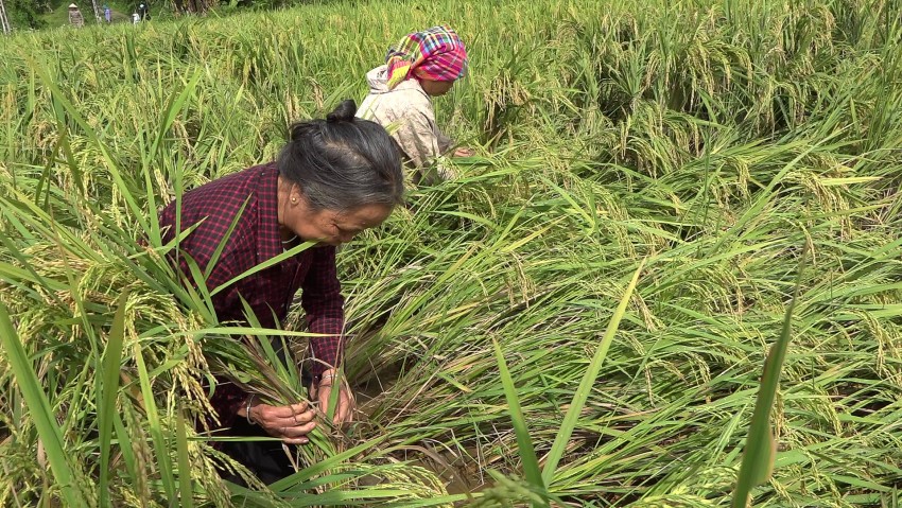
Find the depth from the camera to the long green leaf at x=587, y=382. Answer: about 1.26 m
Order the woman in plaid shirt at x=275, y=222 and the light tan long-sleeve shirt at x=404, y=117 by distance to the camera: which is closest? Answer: the woman in plaid shirt
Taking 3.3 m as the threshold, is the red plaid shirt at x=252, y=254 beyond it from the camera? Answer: no
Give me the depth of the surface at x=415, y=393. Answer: about 2.03 m
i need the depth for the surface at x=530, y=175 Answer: about 2.57 m
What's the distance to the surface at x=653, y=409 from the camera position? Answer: about 1.89 m
